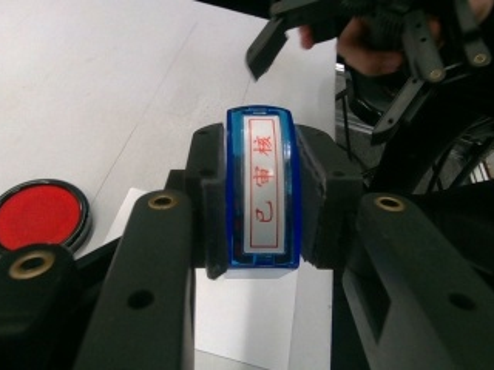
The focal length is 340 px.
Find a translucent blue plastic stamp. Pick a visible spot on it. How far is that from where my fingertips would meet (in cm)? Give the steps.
Where the fingertips would meet: at (249, 170), depth ≈ 10.8 cm
Translucent blue plastic stamp: at (263, 170), depth ≈ 9.0 cm
Ahead = object depth − fingertip depth = 9.0 − 10.8 = -1.8 cm
Right of the fingertips ≈ 0.3 cm
Down from the fingertips ≈ 0.1 cm
Distance = √(ahead² + right² + down²) = √((-1.8)² + 0.3² + 0.1²) = 1.8 cm
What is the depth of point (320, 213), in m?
0.086
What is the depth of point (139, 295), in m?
0.055
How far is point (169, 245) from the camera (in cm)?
6.5
